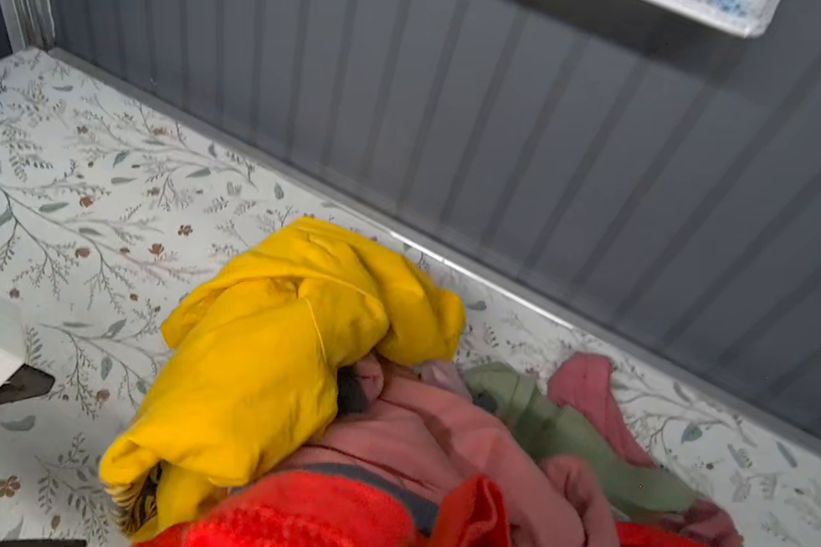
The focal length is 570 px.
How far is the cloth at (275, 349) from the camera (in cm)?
36.3
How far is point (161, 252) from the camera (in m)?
0.61
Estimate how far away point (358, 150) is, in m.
0.70
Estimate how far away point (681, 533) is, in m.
0.45
